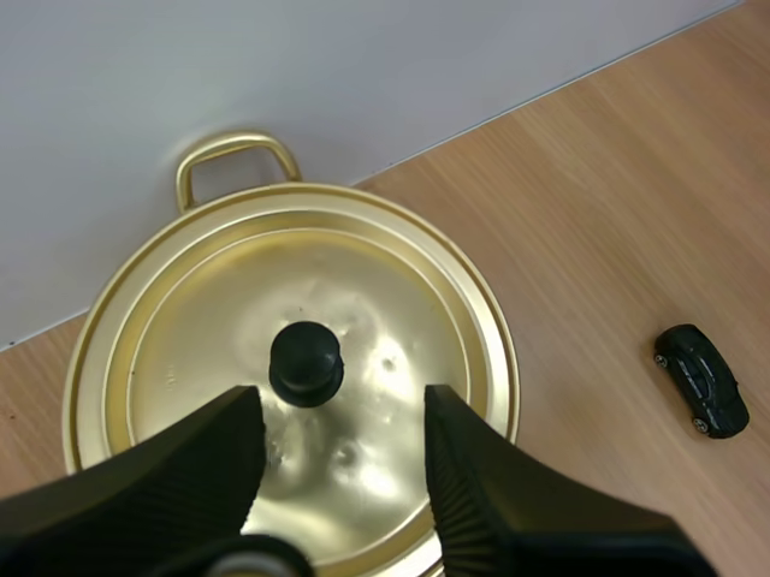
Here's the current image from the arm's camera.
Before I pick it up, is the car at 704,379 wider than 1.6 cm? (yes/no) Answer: Yes
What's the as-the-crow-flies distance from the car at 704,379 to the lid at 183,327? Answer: 27.9 cm
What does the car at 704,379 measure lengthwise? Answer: 6.8 cm
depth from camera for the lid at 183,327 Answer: 18.5 cm
